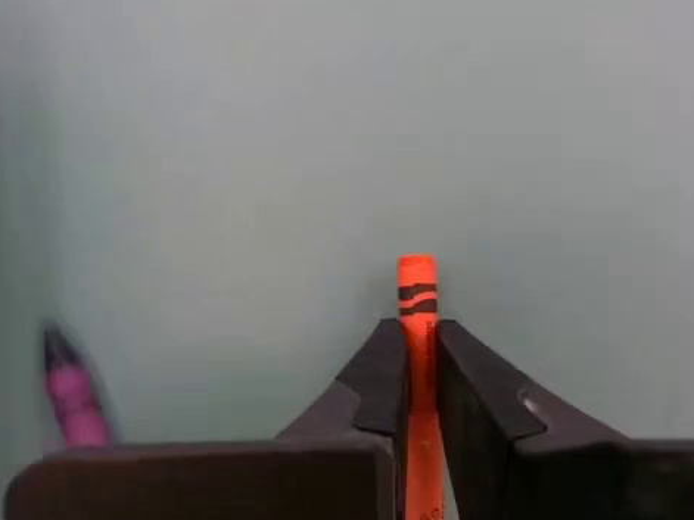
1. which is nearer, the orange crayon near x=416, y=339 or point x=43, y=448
The orange crayon near x=416, y=339
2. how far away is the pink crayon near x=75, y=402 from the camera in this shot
119 millimetres
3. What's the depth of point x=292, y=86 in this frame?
131 millimetres
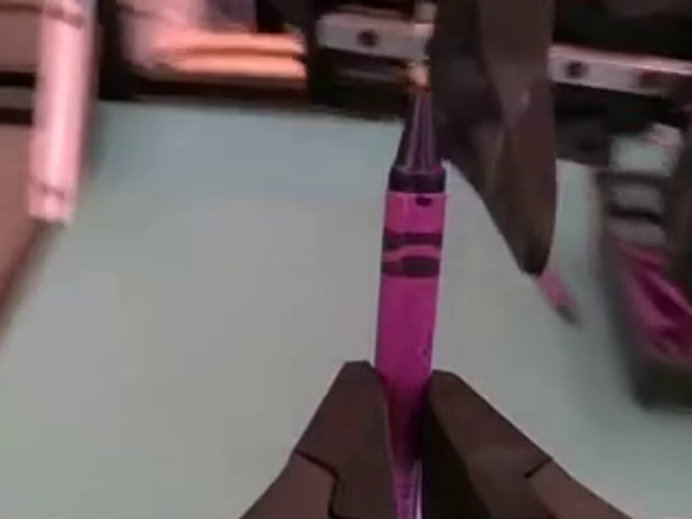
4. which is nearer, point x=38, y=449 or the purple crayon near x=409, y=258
The purple crayon near x=409, y=258
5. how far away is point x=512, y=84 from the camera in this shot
184 millimetres
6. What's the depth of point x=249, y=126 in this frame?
538 millimetres
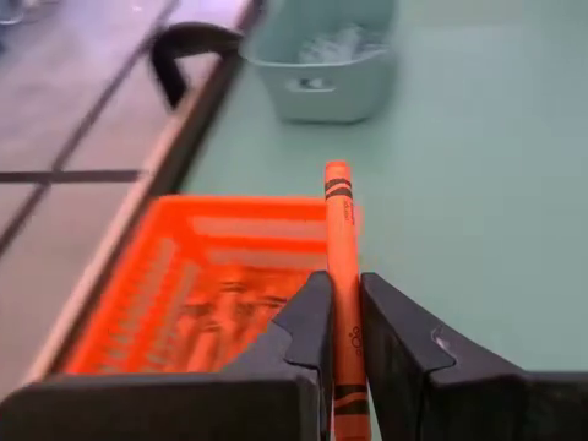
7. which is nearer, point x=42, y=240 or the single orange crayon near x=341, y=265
The single orange crayon near x=341, y=265
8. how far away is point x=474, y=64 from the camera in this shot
342 millimetres
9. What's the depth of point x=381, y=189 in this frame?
283 millimetres
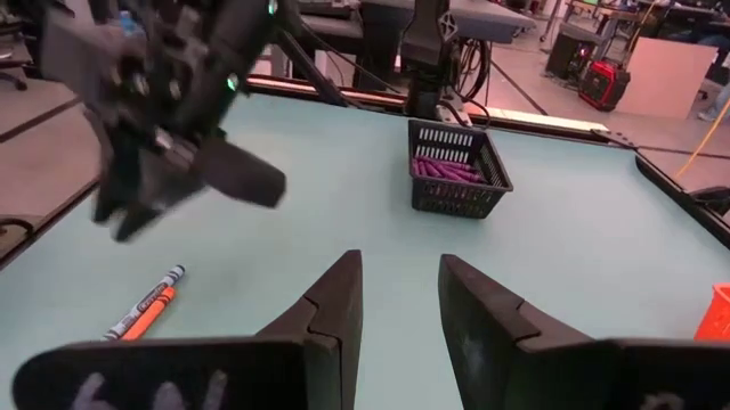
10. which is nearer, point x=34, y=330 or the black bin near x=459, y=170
Point x=34, y=330
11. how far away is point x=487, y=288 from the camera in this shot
80 millimetres
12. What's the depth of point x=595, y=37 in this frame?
3844 millimetres
